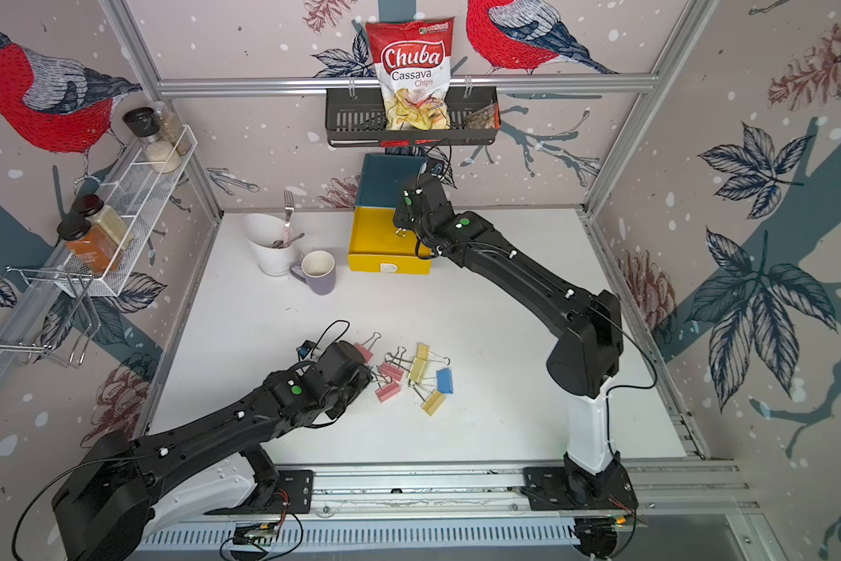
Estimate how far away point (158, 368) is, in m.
0.963
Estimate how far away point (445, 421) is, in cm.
84.0
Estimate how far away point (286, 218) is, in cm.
104.6
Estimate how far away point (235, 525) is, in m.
0.722
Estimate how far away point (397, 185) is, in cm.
98.1
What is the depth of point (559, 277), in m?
0.552
